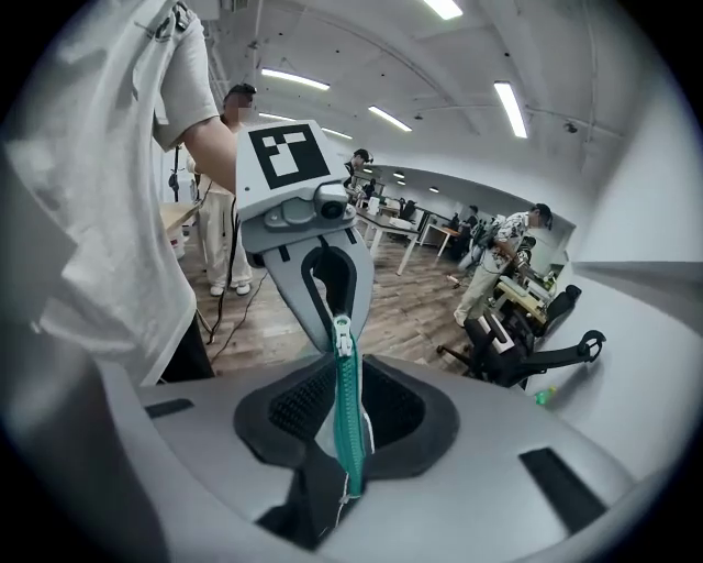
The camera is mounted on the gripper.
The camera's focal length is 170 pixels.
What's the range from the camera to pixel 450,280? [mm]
3005
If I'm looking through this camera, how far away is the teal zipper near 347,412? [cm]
9.0
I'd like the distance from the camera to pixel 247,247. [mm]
115
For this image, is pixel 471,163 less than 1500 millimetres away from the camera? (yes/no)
No
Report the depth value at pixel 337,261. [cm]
14.7
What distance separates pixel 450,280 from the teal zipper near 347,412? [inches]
139.2
